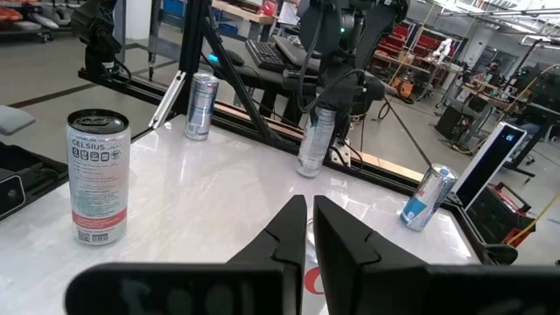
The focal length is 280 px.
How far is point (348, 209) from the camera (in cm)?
57.8
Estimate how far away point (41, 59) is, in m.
2.626
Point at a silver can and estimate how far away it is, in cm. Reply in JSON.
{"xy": [205, 81], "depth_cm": 57.1}
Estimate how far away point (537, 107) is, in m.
3.501
